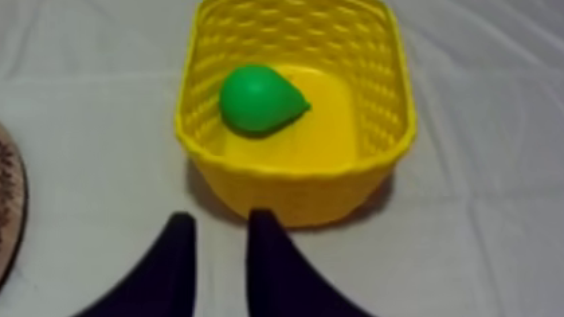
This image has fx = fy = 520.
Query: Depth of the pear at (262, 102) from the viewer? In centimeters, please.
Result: Roughly 45.8 centimeters.
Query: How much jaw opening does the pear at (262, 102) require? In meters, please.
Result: About 0.067 meters across.
